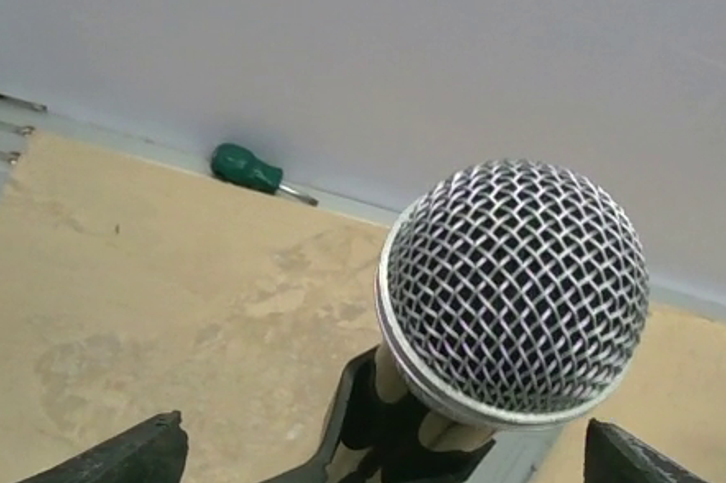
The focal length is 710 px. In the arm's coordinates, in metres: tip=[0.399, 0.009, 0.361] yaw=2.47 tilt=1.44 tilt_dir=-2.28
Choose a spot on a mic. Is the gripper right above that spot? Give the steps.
Mic: pixel (516, 288)
Spot straight below the gripper: (385, 434)
Offset right in the image ≈ 0.009 m
Offset up in the image ≈ 0.008 m
Image right, in the arm's axes = (cos(yaw), sin(yaw)) = (cos(2.47), sin(2.47)) = (-0.783, 0.622)
Image up, in the arm's axes = (-sin(yaw), cos(yaw)) = (-0.622, -0.783)
Move = offset right · image right + offset up · image up = 0.009 · (-0.783, 0.622) + 0.008 · (-0.622, -0.783) = (-0.012, -0.001) m
New position = tip + move = (0.399, 0.009) + (-0.012, -0.001) = (0.387, 0.008) m
Distance to move = √((-0.012)² + (-0.001)²) = 0.012 m
Lined up (within 0.02 m)? 0.012 < 0.02, so yes
